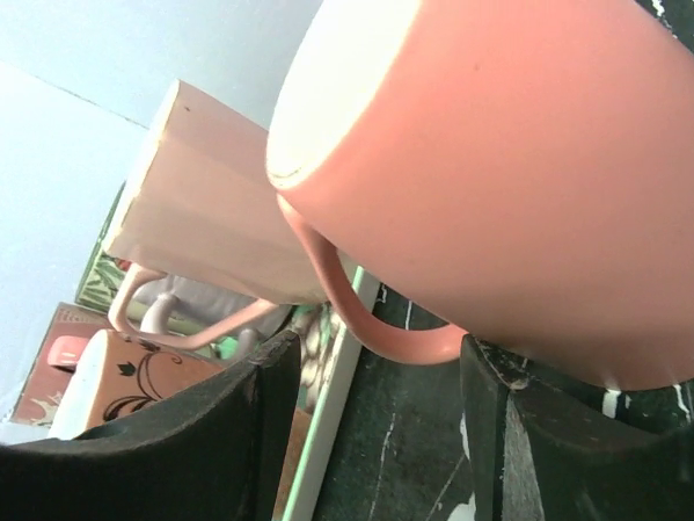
Which appears later when sweeping across the photo from right to left, the handle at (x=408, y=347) or the salmon mug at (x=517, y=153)?
[a] the salmon mug [b] the handle
b
If you pan a magnifier upward starting at the photo's bottom edge, which of the handle or the salmon mug does it pass over first?
[a] the salmon mug [b] the handle
b
If this photo were flipped left-to-right, would the handle be to the right or left of the salmon mug?
[a] right [b] left
a
